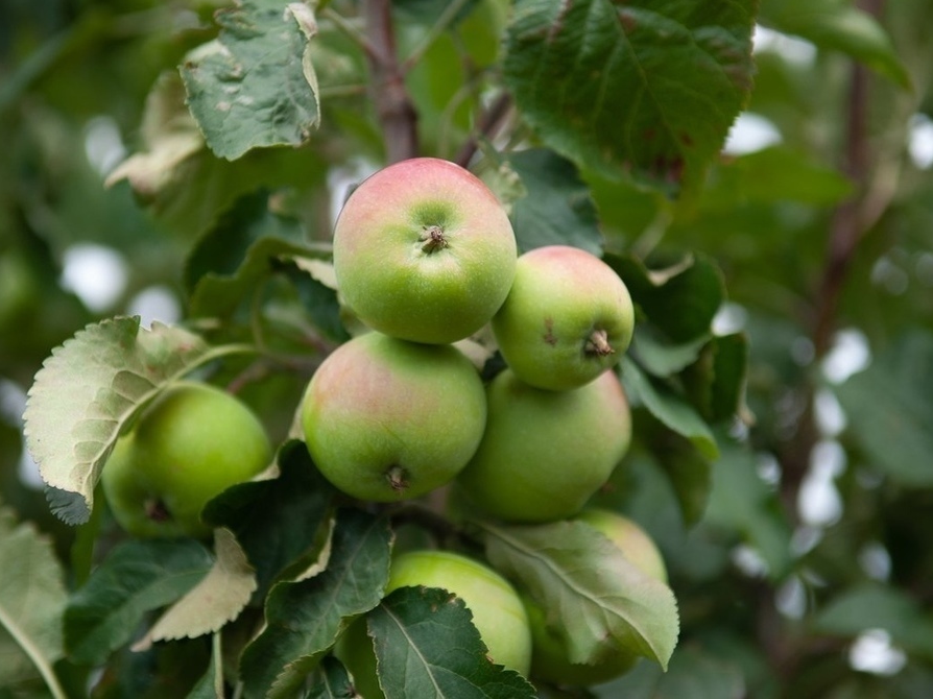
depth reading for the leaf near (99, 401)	548mm
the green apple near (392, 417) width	59mm
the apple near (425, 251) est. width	59mm
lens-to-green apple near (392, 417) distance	528mm
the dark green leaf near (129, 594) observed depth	589mm
